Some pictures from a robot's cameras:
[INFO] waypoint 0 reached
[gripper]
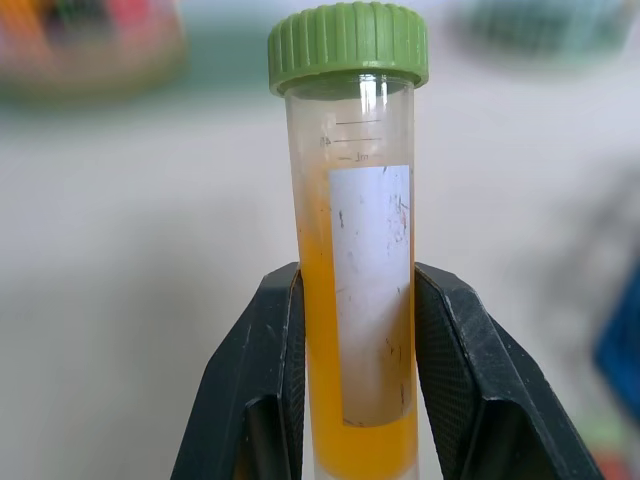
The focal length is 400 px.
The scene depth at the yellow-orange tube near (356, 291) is 8.2 cm.
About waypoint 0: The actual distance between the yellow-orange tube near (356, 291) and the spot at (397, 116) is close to 3.7 cm.
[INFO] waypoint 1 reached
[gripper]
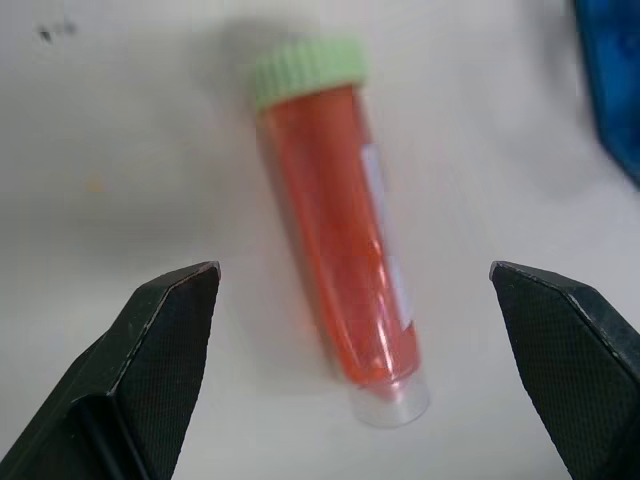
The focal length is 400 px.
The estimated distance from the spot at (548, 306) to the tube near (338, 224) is 6.5 cm.
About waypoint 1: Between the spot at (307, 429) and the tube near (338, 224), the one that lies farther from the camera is the spot at (307, 429).
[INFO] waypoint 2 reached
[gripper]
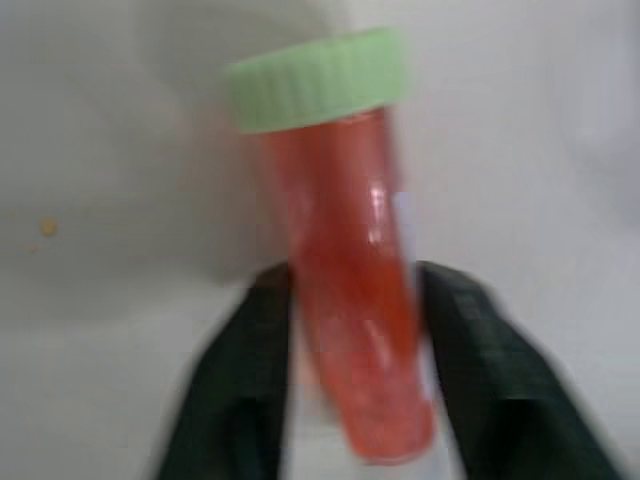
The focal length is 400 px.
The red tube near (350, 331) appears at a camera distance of 9.5 cm.
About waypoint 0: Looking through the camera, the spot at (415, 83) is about 8.4 cm away.
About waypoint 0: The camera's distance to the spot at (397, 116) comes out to 8.1 cm.
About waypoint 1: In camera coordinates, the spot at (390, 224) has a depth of 14.2 cm.
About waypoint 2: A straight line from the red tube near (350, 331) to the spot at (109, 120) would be 7.3 cm long.
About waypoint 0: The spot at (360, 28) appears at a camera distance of 7.1 cm.
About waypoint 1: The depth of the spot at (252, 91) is 12.1 cm.
